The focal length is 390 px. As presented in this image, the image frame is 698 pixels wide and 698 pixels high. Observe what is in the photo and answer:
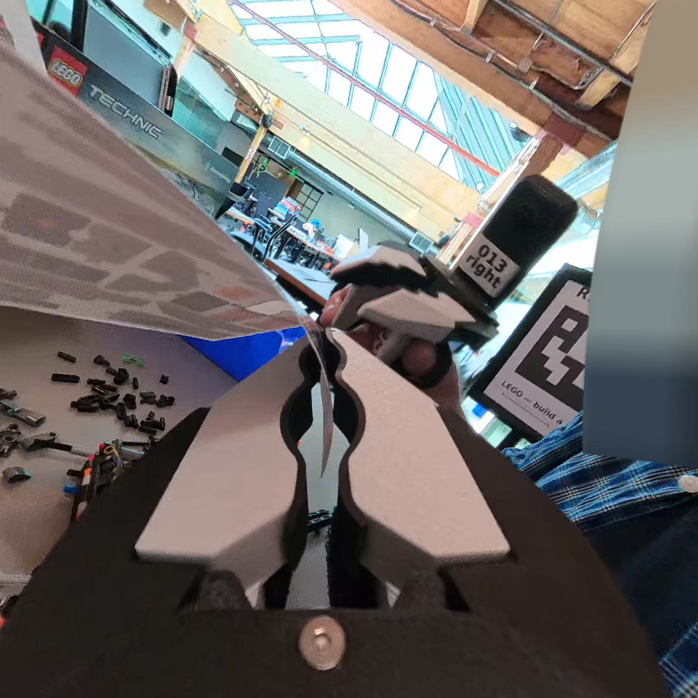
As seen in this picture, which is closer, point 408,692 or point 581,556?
point 408,692

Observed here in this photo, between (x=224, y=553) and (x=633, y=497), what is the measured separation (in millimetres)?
307

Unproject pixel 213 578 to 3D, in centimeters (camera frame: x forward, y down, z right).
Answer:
(5.6, 3.5, -2.1)

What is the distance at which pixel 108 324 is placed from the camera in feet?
1.59

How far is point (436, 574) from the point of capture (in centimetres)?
6.0

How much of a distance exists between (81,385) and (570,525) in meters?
0.42

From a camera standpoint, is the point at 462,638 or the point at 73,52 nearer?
the point at 462,638

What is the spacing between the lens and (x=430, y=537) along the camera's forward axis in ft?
0.21

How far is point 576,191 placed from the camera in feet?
12.55

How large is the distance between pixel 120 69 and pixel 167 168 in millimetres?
278

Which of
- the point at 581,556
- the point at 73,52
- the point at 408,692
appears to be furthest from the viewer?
the point at 73,52

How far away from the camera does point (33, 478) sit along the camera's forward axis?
0.25 meters

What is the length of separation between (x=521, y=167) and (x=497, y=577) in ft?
15.52

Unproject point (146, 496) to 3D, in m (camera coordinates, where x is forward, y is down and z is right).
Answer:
(0.069, 0.028, -0.038)

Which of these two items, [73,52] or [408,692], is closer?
[408,692]

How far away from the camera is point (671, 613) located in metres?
0.21

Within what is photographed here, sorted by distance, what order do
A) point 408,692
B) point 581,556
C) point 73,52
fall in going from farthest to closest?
1. point 73,52
2. point 581,556
3. point 408,692

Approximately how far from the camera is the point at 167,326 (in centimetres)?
10.5

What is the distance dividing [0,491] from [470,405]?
3.37 meters

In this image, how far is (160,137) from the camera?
0.60m

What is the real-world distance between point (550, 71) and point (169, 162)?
436.7cm

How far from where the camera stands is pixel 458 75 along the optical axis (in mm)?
3938

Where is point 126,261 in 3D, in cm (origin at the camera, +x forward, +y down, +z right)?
(7.7, -1.7, -4.6)
